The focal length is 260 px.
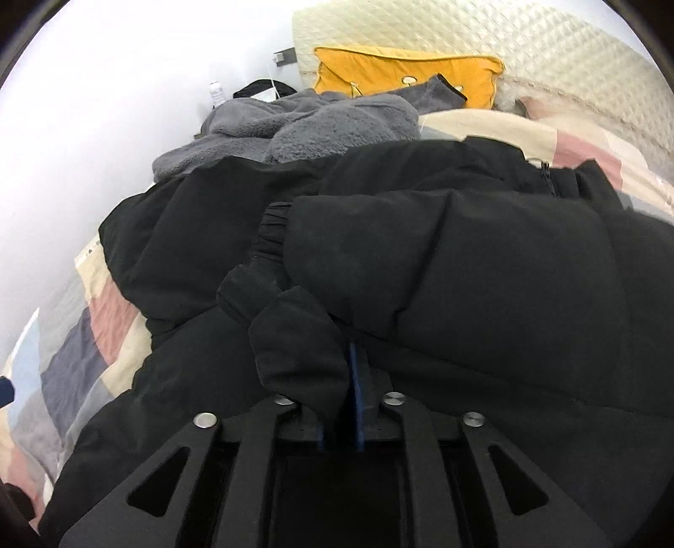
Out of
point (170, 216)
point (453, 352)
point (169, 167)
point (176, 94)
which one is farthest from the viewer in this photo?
point (176, 94)

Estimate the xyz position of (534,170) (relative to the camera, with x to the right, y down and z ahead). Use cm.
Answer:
(19.5, -10.8, 18.1)

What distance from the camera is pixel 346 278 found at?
106 millimetres

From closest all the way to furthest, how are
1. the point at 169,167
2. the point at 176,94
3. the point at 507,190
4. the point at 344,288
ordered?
1. the point at 344,288
2. the point at 507,190
3. the point at 169,167
4. the point at 176,94

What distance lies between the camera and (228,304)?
0.350 ft

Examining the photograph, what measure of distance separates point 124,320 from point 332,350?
0.266 m

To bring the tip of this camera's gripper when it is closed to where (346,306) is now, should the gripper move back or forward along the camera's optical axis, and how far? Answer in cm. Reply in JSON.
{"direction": "back", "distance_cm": 2.4}

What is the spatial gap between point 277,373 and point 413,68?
33.41 inches

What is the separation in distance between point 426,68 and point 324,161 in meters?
0.656

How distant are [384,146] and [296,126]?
0.141m

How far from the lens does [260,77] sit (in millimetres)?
1020

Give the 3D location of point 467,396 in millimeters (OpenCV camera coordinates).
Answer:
(49, 43, 81)

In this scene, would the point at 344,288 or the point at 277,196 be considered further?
the point at 277,196

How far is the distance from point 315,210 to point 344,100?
51.3 cm

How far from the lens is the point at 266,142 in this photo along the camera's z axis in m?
0.375

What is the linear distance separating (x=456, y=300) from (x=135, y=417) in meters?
0.187

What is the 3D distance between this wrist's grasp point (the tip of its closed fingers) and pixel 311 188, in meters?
0.139

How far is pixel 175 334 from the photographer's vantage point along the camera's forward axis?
0.152 m

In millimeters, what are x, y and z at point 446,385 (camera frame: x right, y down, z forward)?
(43, 40, 87)

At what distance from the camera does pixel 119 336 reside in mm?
203

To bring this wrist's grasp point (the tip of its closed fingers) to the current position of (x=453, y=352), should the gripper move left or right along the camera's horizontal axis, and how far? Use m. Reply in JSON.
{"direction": "right", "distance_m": 0.042}

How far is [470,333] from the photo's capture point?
0.083 meters

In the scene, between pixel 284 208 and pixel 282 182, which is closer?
pixel 284 208

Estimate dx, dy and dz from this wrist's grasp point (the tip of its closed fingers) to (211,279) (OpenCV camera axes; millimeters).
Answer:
(-90, -38, 42)

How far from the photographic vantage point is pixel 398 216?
10.9 cm

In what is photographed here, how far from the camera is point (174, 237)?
7.35 inches

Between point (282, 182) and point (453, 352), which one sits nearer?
point (453, 352)
